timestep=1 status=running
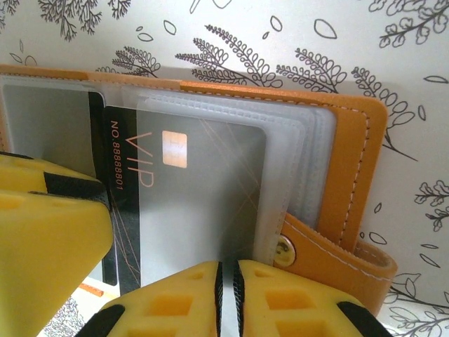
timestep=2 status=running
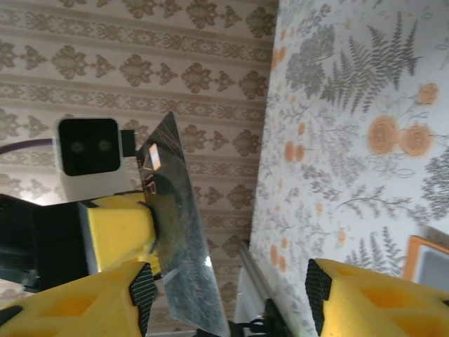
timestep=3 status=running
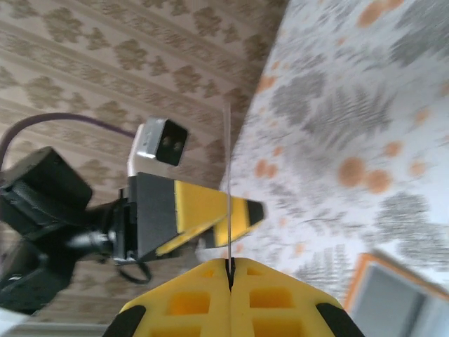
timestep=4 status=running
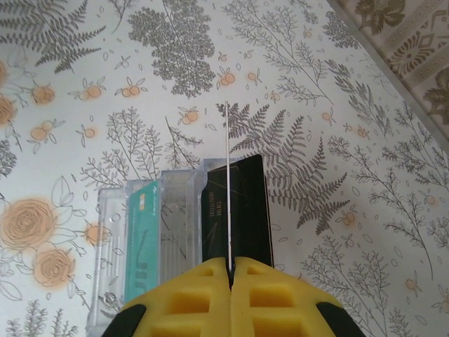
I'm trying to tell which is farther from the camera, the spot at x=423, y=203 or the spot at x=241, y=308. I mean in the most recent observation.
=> The spot at x=423, y=203, by depth.
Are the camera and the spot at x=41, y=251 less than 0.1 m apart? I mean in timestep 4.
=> nope
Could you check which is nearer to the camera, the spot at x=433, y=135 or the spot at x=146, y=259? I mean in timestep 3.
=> I'd say the spot at x=146, y=259.
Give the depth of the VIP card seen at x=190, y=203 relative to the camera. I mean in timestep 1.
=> Roughly 0.089 m.
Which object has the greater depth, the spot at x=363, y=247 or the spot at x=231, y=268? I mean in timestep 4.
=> That's the spot at x=363, y=247.
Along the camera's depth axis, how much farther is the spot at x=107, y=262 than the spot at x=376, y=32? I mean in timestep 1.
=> The spot at x=107, y=262 sits 0.047 m further back.
